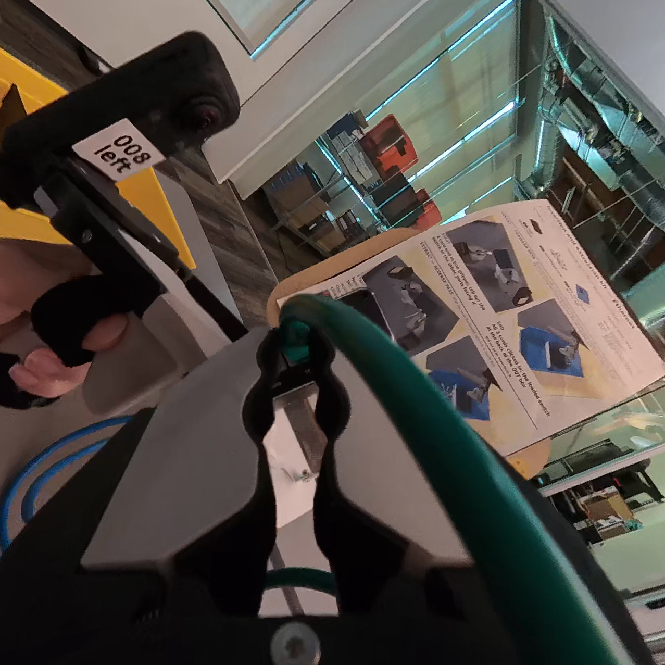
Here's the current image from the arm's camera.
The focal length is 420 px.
Input: Do you think the point at (88, 446) or the point at (155, 135) is closer to the camera?
Output: the point at (155, 135)
Input: The point at (400, 414) is how far from the camera, in cm?
Output: 5.8 centimetres
Input: Which one is less deep in the scene, the point at (601, 549) or the point at (484, 389)?
Output: the point at (484, 389)
Input: how far away is the point at (96, 460) from the camera in this shot
(Unit: cm)
Output: 7.7 centimetres
Input: what depth is the point at (215, 389) at
(Unit: cm)
Output: 9.8 centimetres
Input: Please estimate how far the point at (400, 414) lies from the point at (155, 135). (Unit: cm)
Output: 20.7 centimetres
Input: dist the point at (601, 549) to the point at (215, 389), in cm?
Output: 522.5 centimetres
